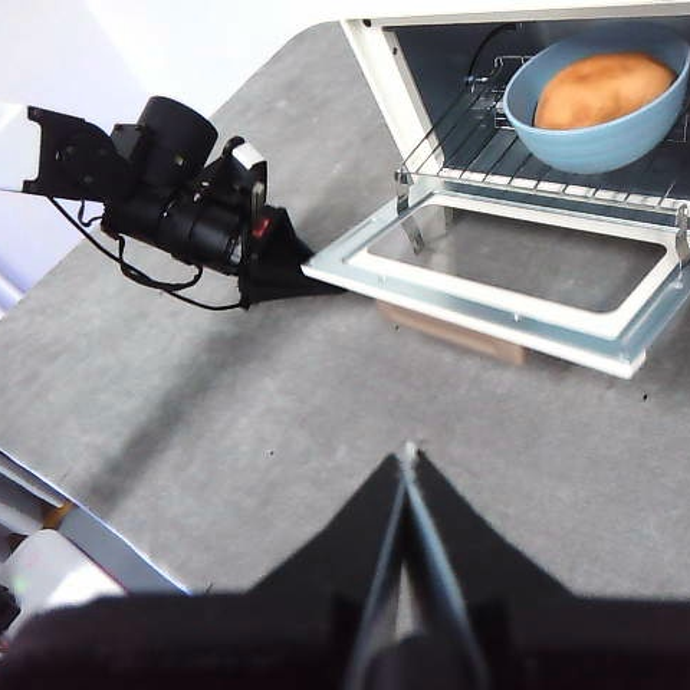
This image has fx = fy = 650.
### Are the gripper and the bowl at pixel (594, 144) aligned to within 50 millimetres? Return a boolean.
False

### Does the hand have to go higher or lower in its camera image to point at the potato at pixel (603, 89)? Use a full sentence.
In image space, the end effector points at the potato at pixel (603, 89) after moving up.

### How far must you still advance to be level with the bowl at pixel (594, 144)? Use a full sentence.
The along-axis distance from the fingertips to the bowl at pixel (594, 144) works out to 297 millimetres.

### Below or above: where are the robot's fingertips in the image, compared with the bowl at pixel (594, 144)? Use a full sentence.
The robot's fingertips appear below the bowl at pixel (594, 144) in the image.

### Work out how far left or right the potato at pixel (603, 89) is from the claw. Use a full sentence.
The lateral shift required before the jaws line up with the potato at pixel (603, 89) is 121 millimetres to the right.

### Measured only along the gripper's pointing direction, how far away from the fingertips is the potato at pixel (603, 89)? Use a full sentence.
Along the tool axis, the potato at pixel (603, 89) sits beyond the tool tip by 321 millimetres.

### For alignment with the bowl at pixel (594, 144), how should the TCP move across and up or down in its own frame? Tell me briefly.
Move 112 millimetres to the right and 42 millimetres up.

